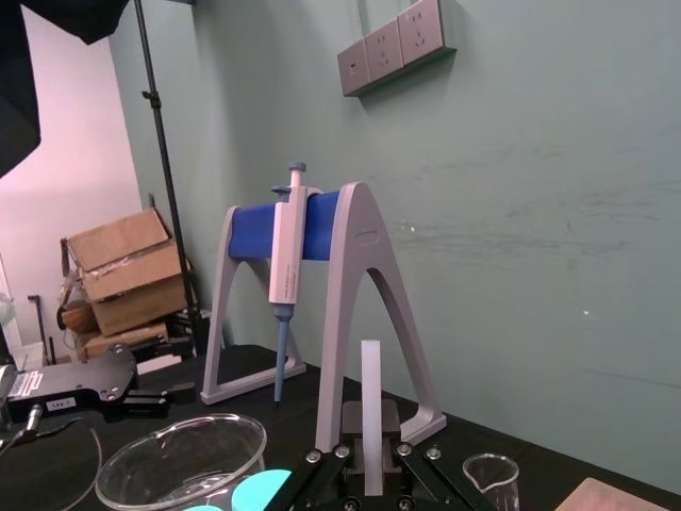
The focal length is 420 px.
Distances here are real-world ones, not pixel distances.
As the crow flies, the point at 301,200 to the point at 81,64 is 253 cm.
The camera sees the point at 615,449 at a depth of 61 cm.
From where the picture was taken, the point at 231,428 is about 29 cm away.
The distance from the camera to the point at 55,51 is 220 cm.
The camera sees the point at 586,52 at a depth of 54 cm.
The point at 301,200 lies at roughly 43 cm from the camera.
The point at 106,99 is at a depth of 234 cm.
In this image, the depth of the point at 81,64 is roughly 227 cm.
